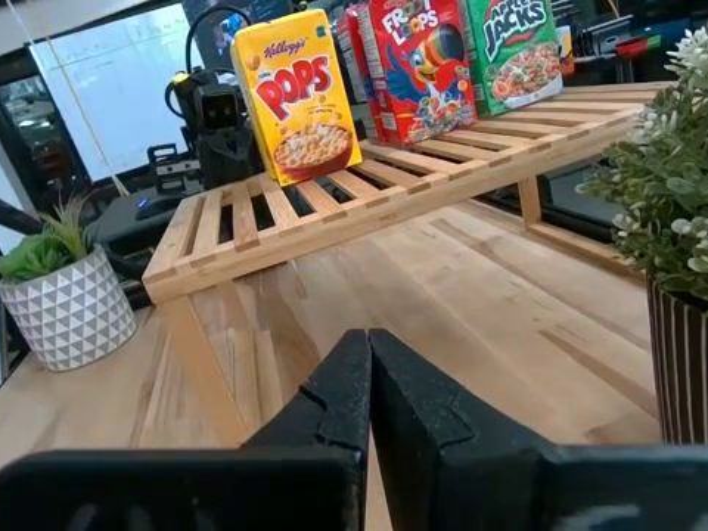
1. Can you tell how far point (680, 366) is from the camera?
The camera is 9 inches from point (680, 366).
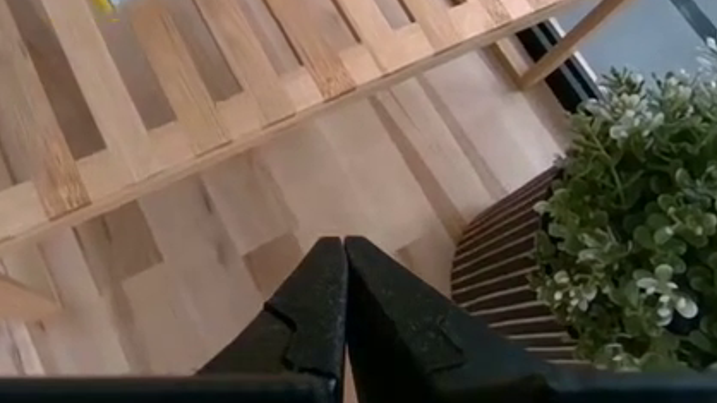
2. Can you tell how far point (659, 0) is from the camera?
The camera is 65 inches from point (659, 0).
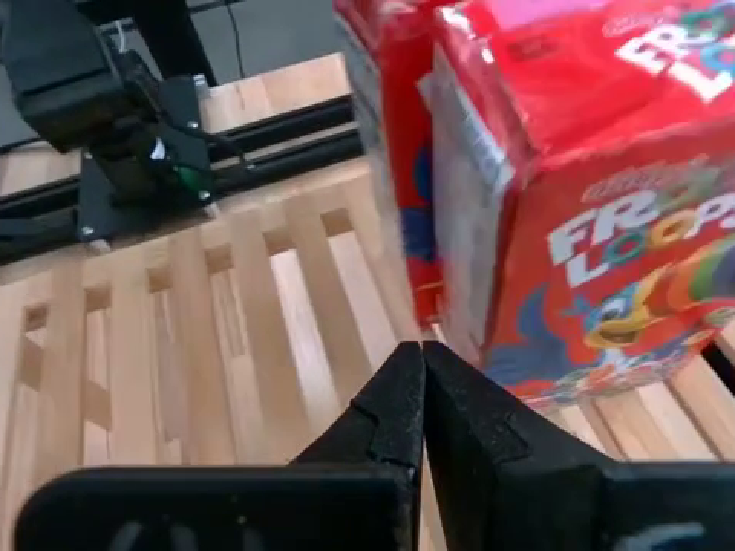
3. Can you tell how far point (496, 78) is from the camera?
The camera is 3 inches from point (496, 78).
